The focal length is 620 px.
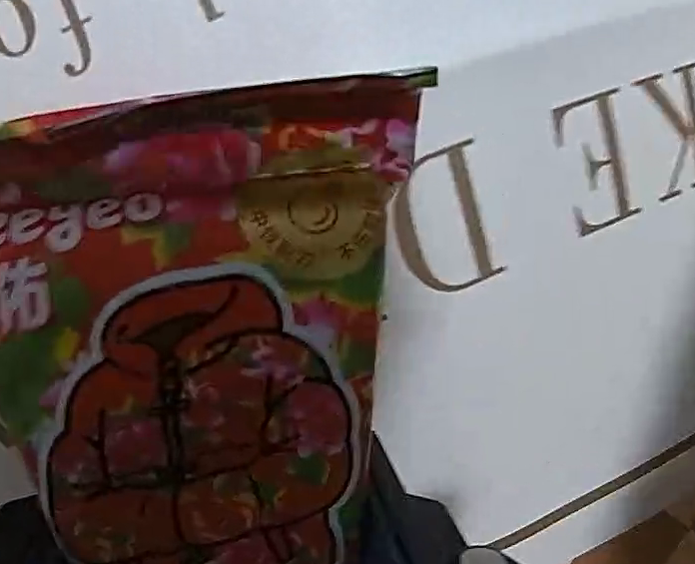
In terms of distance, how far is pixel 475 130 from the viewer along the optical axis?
10.6 cm

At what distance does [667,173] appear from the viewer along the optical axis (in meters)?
0.12

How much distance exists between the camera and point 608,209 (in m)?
0.12

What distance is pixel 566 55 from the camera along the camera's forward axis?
10.6cm

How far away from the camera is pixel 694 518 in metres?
0.15

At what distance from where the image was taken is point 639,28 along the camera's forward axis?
0.11 m

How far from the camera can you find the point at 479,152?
10.8 centimetres

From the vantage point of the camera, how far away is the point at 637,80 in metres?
0.11
